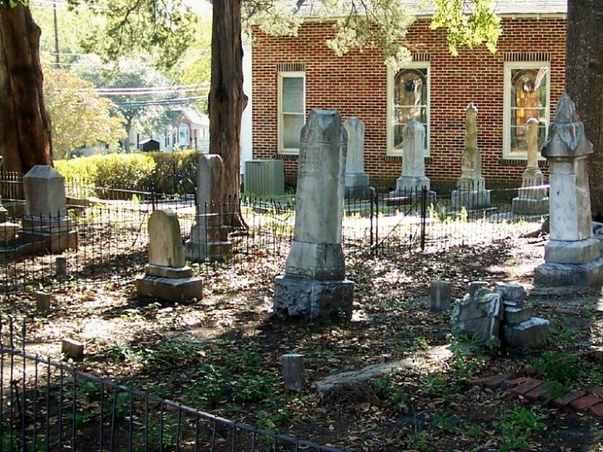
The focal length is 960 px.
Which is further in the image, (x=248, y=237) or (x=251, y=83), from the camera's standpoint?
(x=251, y=83)

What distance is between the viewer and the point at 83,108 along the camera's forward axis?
138 ft

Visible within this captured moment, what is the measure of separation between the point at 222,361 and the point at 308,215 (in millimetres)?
2367

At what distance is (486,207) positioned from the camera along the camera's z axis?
22229mm

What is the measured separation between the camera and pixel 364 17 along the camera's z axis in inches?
890

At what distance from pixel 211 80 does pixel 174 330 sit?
25.6 feet

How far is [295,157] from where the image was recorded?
27.5 meters

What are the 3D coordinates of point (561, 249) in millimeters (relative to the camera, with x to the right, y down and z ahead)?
(3300, 296, 12294)

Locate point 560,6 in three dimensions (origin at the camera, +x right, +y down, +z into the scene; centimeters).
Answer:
(642, -545, 2401)

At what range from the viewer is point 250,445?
6271 mm

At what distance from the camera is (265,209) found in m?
19.9

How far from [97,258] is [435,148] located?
13326 mm

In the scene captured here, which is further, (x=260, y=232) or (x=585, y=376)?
(x=260, y=232)

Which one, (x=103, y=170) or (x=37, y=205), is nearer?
(x=37, y=205)

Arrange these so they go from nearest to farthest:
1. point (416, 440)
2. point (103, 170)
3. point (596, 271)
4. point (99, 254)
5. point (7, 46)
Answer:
point (416, 440), point (596, 271), point (99, 254), point (7, 46), point (103, 170)

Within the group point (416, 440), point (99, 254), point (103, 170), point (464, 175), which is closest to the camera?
point (416, 440)

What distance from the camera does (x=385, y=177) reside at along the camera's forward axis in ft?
86.5

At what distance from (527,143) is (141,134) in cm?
5599

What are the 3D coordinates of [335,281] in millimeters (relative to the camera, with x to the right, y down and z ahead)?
(361, 595, 10333)

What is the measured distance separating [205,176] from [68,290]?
3.31 metres

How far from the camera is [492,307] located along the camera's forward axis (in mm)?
8406

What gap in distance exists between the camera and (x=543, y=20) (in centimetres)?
2429

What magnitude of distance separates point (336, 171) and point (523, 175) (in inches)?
520
